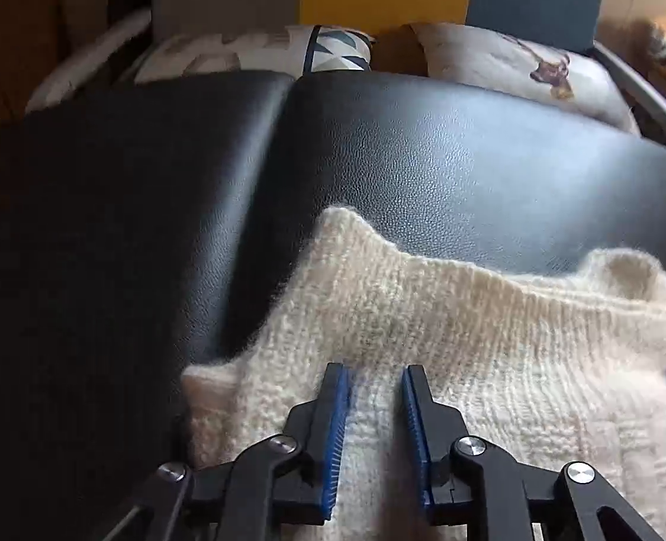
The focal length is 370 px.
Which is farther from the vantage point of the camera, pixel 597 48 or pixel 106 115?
pixel 597 48

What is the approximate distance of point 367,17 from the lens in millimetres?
682

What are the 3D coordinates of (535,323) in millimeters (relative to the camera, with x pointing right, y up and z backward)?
(91, -24, -145)

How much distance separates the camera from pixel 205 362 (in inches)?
6.30

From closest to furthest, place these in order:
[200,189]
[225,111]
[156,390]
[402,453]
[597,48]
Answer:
[402,453] → [156,390] → [200,189] → [225,111] → [597,48]

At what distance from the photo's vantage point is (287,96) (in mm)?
311

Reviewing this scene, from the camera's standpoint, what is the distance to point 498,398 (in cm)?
12.7

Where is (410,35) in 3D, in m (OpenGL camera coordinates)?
(0.164, 0.541, -0.697)

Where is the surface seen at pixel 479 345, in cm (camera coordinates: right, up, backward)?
(6.0, -3.1, -14.0)

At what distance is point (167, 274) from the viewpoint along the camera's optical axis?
18.7 centimetres

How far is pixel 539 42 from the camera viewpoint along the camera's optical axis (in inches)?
26.44

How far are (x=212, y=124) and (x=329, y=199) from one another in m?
0.137

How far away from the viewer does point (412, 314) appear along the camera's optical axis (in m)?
0.141

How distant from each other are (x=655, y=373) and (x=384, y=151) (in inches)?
9.20

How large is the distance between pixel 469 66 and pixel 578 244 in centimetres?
53.2

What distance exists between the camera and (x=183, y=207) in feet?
0.716

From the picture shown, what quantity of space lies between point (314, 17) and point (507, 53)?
1.419 ft

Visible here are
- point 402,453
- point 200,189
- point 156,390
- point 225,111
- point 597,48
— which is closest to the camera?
point 402,453

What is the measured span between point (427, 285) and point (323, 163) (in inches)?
5.38

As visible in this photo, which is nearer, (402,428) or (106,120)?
(402,428)

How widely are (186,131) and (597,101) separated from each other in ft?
2.574

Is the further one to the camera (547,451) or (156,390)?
(156,390)

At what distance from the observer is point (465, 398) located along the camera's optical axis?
128 mm
